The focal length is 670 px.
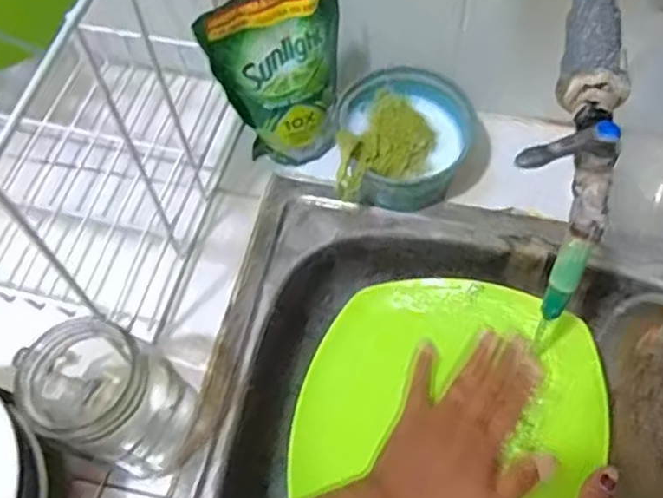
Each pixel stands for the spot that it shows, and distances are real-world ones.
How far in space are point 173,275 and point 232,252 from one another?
0.051 metres

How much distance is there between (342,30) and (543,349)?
30.2 centimetres

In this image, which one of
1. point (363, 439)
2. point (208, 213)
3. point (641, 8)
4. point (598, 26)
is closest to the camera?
point (598, 26)

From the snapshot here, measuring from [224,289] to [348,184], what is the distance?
136mm

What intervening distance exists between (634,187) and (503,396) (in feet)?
0.768

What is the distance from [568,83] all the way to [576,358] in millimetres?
208

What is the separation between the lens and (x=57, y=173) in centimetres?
57.3

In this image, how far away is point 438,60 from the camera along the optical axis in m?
0.567

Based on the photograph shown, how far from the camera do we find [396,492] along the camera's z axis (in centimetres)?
43.7

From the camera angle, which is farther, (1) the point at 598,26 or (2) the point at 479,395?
(2) the point at 479,395

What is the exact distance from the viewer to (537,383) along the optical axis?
480mm

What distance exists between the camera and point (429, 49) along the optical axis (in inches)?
22.11

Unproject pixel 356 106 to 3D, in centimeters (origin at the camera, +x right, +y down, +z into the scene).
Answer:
(2.2, -12.3, 57.1)

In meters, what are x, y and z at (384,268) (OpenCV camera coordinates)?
(0.049, 0.018, 0.608)

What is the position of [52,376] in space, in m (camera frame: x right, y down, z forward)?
(-0.171, 0.079, 0.427)

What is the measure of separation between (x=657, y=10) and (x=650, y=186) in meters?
0.168

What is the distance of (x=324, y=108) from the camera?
0.547 m

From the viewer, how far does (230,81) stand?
0.506m

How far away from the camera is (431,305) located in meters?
0.531

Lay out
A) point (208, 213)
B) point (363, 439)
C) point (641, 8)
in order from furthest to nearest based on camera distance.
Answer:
point (208, 213), point (363, 439), point (641, 8)

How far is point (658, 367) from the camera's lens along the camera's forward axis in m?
0.567

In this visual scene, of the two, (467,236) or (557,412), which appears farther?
(467,236)

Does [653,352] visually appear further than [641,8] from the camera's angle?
Yes
